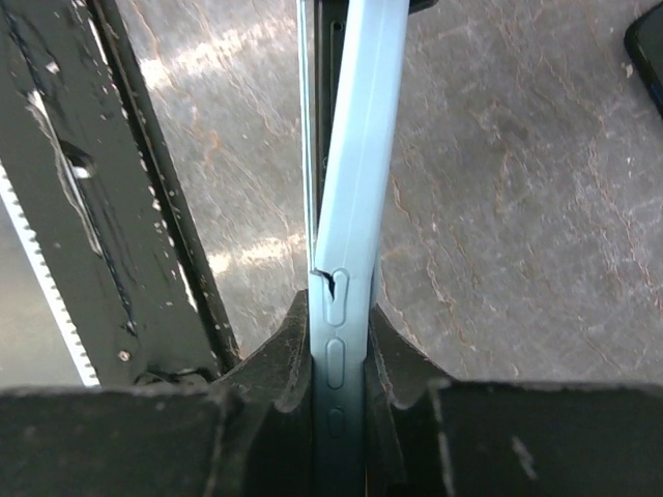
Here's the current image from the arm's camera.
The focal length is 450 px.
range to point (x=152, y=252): 379 millimeters
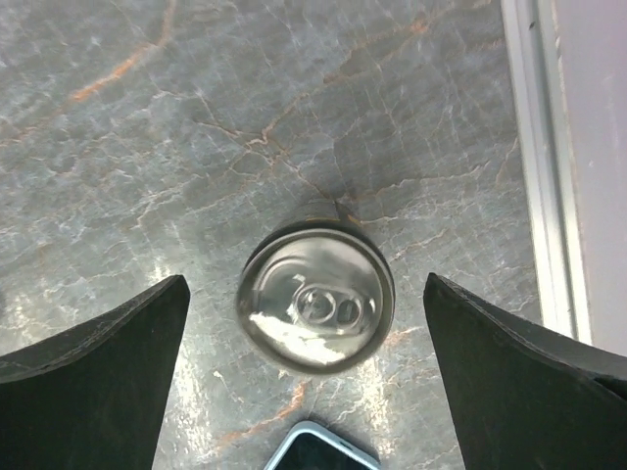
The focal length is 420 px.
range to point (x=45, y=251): 301 millimeters
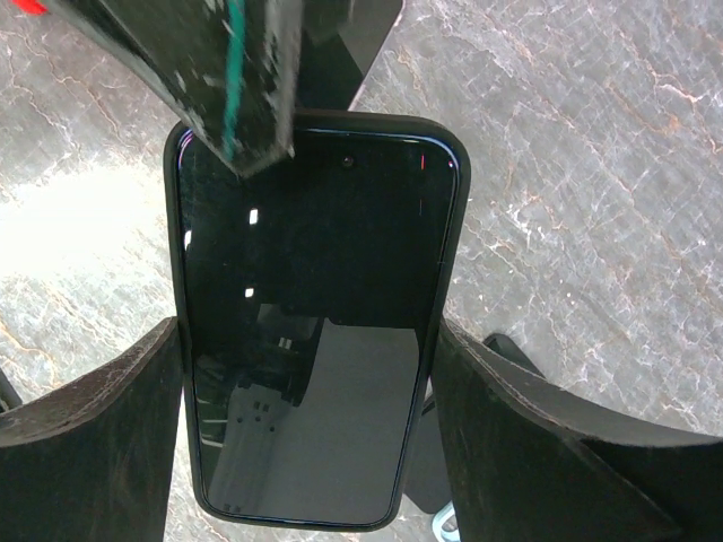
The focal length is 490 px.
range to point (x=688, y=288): 447 millimeters
